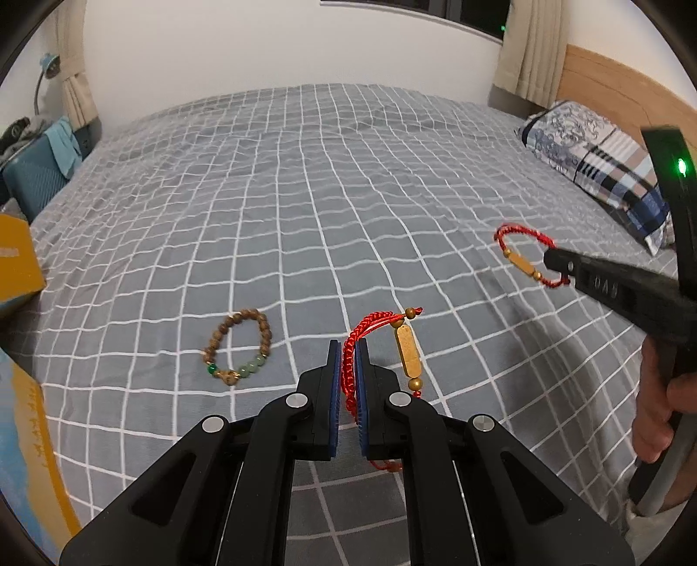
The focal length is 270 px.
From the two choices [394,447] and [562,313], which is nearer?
[394,447]

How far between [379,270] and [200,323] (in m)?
0.171

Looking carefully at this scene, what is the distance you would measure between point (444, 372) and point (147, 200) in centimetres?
52.3

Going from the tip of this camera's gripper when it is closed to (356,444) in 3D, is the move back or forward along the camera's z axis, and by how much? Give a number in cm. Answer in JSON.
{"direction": "forward", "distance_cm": 2.0}

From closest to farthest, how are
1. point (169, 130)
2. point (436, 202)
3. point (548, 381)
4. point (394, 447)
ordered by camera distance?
point (394, 447) < point (548, 381) < point (436, 202) < point (169, 130)

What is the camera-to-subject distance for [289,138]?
1.799ft

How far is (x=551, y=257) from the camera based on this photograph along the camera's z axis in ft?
0.540

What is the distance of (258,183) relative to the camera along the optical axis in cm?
39.8

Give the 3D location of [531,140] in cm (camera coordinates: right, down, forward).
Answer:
(65.0, -51.3, 67.4)

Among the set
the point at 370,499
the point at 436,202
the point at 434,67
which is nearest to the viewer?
the point at 370,499

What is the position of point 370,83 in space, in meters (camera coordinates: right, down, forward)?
(0.092, -0.776, 0.811)

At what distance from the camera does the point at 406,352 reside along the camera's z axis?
0.132 metres

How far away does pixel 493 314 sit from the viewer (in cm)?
22.7

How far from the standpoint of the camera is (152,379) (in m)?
0.161

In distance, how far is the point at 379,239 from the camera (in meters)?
0.291

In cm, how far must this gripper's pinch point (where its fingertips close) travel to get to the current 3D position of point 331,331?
7.5

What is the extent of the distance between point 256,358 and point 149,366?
0.319 feet

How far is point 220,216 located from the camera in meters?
0.320

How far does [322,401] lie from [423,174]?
473 mm

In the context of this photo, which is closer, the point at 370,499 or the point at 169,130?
the point at 370,499

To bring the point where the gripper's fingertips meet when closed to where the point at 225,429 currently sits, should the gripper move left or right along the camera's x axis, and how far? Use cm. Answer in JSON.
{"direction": "left", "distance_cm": 3.2}

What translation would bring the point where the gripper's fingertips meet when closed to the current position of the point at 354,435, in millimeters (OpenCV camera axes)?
(5, 61, 23)

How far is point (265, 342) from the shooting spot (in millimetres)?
194

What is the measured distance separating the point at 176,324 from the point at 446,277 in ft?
0.849

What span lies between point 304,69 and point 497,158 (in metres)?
0.726

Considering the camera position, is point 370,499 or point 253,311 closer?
point 370,499

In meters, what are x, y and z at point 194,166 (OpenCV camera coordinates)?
(-0.320, -0.251, 0.456)
